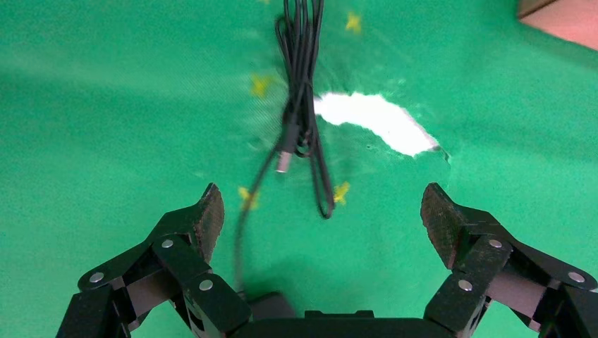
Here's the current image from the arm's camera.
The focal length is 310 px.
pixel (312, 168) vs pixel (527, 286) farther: pixel (312, 168)
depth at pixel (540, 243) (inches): 9.6
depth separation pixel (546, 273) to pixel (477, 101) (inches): 5.4
